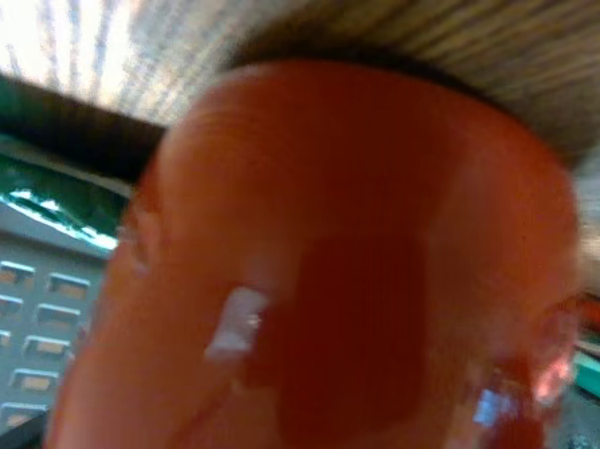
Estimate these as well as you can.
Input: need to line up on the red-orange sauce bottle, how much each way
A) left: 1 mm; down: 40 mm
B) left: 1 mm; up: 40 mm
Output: B
